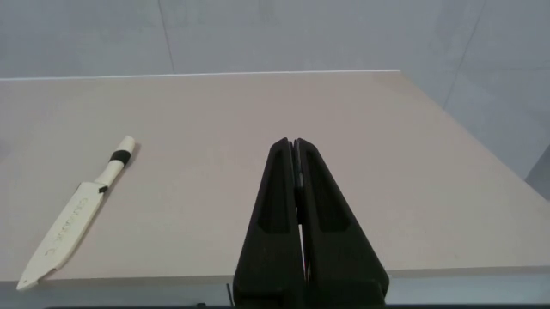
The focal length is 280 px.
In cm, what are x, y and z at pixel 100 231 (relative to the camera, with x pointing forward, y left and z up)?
(36.3, 22.5, -10.1)

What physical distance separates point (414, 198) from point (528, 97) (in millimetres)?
848

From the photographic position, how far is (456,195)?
1.345 feet

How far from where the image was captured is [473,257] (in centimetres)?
33.7

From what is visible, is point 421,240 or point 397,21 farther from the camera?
point 397,21

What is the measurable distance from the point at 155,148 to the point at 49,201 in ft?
0.542

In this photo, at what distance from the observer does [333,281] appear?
0.064 m

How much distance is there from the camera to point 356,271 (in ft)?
0.219

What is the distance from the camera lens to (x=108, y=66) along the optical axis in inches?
30.17

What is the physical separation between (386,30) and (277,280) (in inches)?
31.99

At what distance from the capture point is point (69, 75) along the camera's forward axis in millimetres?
772

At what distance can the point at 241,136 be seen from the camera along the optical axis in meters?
0.509

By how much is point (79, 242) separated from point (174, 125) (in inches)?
10.13

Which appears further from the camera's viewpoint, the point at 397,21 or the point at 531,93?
the point at 531,93

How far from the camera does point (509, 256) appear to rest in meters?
0.338

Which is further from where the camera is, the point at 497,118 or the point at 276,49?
the point at 497,118

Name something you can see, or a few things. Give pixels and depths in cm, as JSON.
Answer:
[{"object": "knife", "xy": [77, 210], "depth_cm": 38.1}]

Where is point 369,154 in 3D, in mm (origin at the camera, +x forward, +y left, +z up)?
(474, -163, -1)
